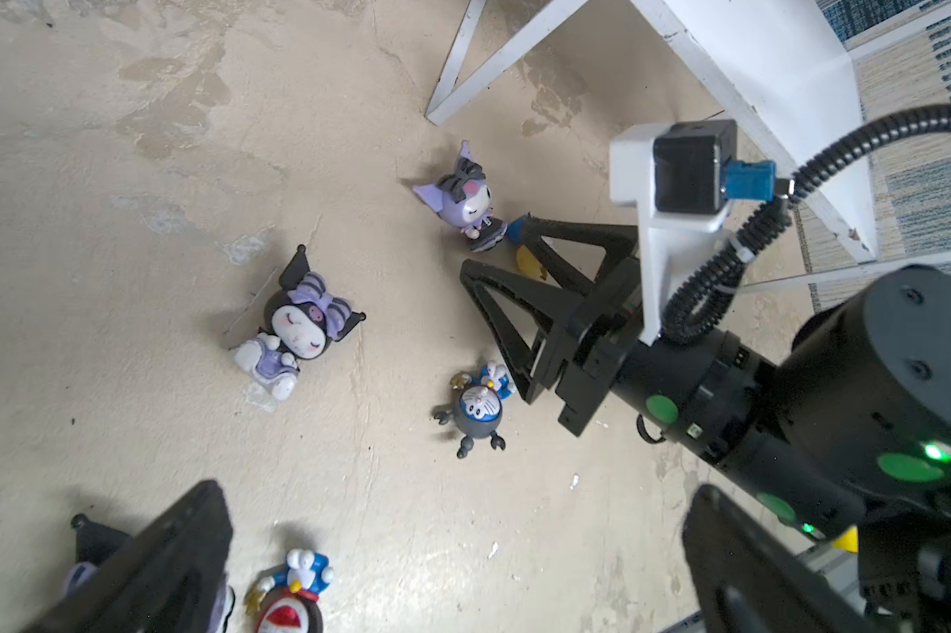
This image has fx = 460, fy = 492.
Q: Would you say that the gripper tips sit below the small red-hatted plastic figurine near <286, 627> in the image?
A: no
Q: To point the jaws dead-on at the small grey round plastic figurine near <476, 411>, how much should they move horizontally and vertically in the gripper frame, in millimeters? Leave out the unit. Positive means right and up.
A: 8, -111
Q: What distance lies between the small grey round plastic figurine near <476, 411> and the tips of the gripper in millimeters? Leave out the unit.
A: 178
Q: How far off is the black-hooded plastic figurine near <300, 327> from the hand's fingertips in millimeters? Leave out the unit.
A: 145
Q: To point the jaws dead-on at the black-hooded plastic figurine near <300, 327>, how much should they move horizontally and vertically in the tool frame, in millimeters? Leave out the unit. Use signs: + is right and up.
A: -76, -39
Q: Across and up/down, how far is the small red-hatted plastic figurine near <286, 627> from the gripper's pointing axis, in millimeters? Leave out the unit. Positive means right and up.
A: -75, -132
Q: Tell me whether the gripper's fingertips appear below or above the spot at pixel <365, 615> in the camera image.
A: above
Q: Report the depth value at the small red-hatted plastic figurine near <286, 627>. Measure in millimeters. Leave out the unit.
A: 193
